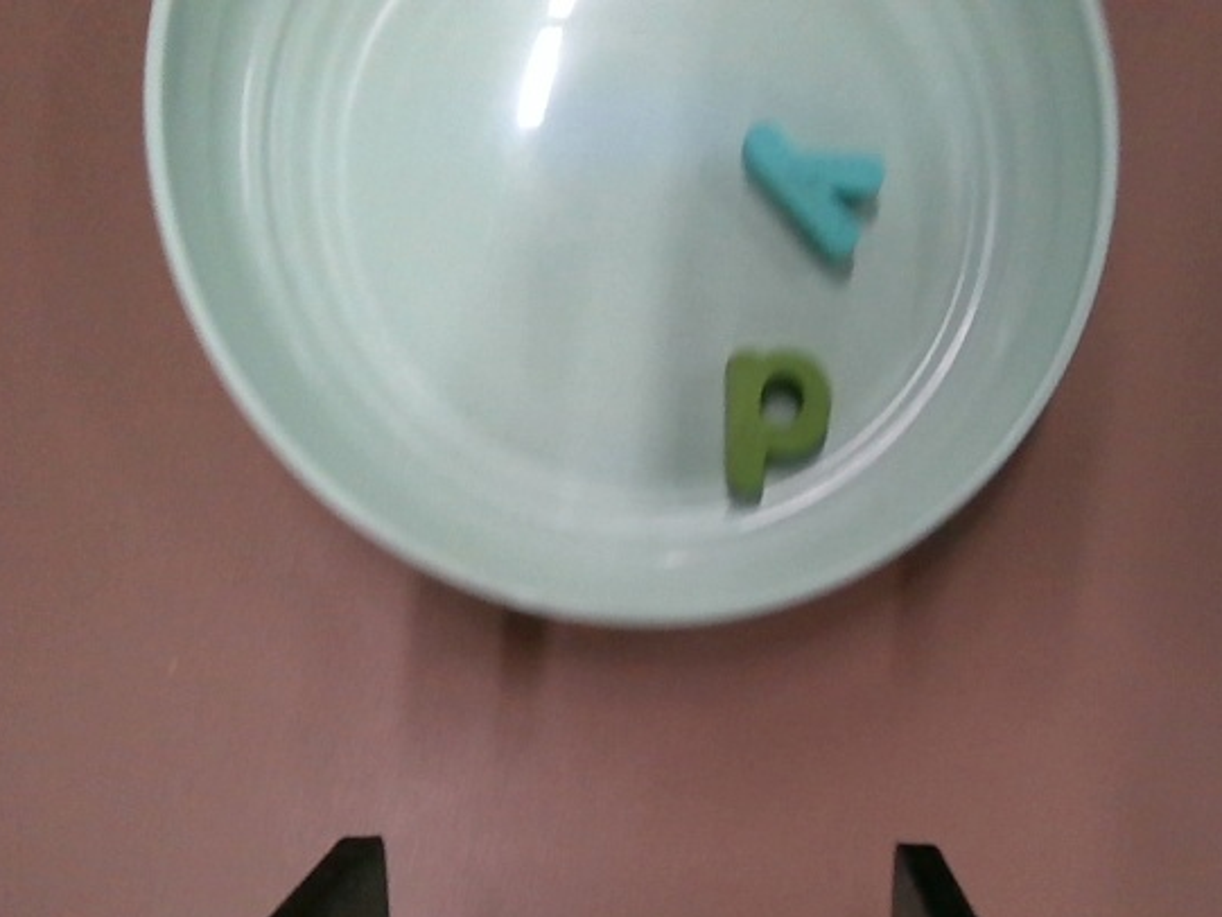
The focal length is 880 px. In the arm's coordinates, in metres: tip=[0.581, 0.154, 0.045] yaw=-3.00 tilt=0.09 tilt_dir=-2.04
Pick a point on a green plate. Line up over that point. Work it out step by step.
Green plate: at (315, 430)
Where the gripper would land: (649, 781)
Gap right in the picture ~ -0.068 m
Gap up in the picture ~ 0.083 m
Picture right, in the arm's axes = (cos(yaw), sin(yaw)) = (cos(-3.00), sin(-3.00)) = (-0.990, -0.141)
Picture up, in the arm's axes = (-sin(yaw), cos(yaw)) = (0.141, -0.990)
Move = gap right * picture right + gap up * picture up = -0.068 * (-0.990, -0.141) + 0.083 * (0.141, -0.990) = (0.079, -0.073) m
Goal = tip + move = (0.581, 0.154) + (0.079, -0.073) = (0.660, 0.081) m
Distance to move = sqrt(0.079**2 + (-0.073)**2) = 0.108 m
Already lined up (within 0.02 m)? 0.108 >= 0.02, so no
